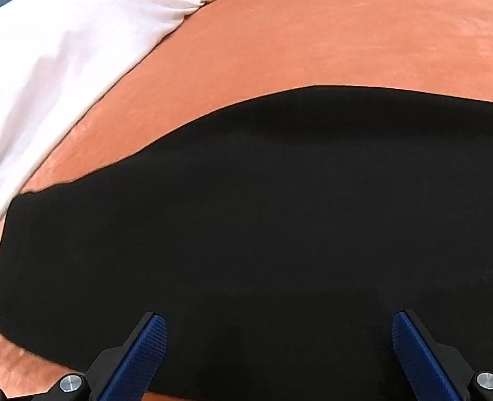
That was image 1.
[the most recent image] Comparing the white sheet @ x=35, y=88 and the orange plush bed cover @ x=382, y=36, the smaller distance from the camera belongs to the orange plush bed cover.
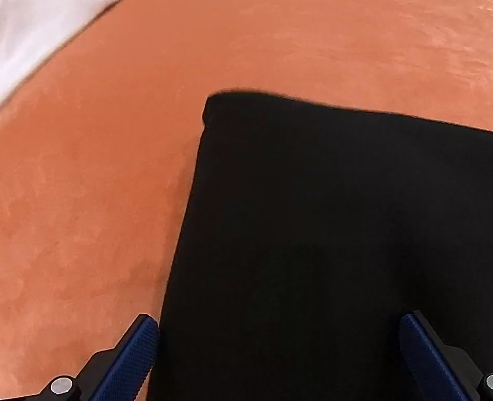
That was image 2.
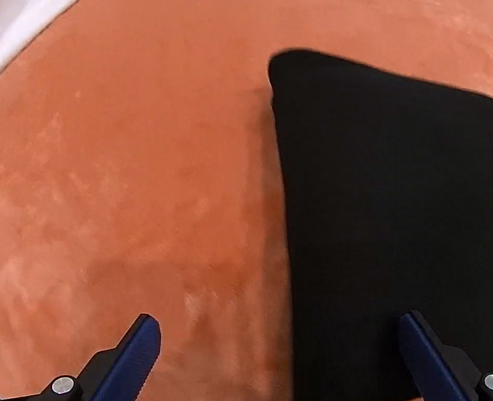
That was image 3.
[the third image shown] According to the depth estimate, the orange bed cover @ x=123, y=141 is 0.245 m from the camera.
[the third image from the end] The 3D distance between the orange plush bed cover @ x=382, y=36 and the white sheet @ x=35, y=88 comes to 0.643 m.
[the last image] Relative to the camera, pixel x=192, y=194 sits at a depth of 0.207 m.
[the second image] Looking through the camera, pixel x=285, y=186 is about 0.164 m away.
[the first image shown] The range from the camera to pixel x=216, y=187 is 0.219 m.
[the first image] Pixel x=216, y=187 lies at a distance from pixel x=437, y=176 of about 0.144 m.
